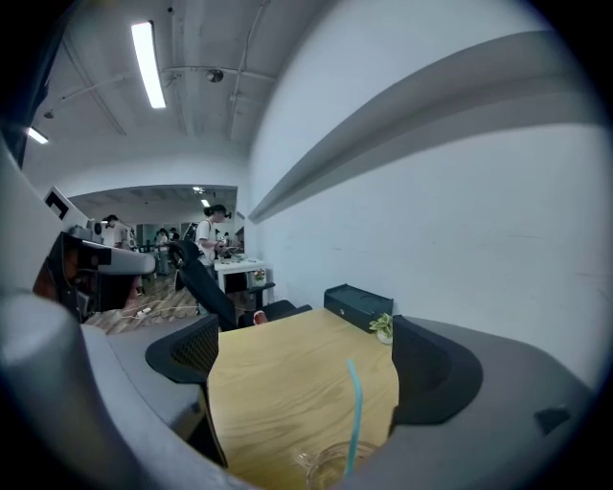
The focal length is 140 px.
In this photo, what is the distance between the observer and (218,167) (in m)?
2.279

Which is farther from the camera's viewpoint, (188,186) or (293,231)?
(188,186)

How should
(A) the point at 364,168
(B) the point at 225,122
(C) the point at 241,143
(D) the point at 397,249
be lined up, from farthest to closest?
(C) the point at 241,143 → (B) the point at 225,122 → (A) the point at 364,168 → (D) the point at 397,249

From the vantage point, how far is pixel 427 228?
0.376 m

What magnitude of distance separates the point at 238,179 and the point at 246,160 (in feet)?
1.483

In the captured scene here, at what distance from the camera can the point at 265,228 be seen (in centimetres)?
197.6

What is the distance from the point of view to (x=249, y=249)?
2681 millimetres

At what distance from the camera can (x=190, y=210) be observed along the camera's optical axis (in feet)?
13.444

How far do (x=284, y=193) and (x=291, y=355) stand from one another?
4.264ft

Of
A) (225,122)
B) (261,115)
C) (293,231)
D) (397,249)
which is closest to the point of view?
(397,249)

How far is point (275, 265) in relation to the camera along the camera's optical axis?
1.656 meters

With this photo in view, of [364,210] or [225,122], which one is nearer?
[364,210]

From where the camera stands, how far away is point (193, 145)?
199.5 centimetres

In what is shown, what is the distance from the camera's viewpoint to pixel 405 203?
0.435 metres

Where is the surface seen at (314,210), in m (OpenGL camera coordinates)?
(0.055, 0.230, -0.923)

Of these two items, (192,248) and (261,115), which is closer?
(192,248)

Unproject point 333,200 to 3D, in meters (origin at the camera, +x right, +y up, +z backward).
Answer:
(0.150, 0.245, -0.761)

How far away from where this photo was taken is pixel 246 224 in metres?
2.642

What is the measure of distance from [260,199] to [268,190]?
1.243 ft

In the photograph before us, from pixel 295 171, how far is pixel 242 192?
2.074 m

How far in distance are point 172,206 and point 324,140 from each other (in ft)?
18.464

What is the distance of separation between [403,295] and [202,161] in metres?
3.295

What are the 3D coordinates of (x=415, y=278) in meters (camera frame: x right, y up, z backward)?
(0.365, -0.112, -0.413)
